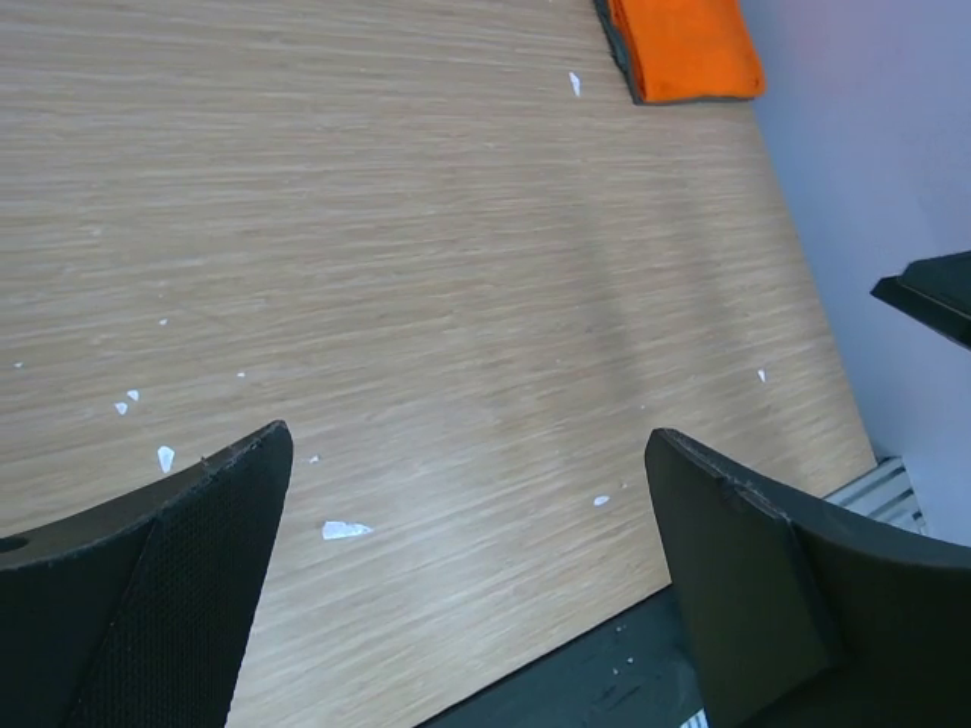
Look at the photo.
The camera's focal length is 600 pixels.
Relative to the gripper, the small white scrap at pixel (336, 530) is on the left.
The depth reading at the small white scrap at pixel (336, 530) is 16.3 inches.
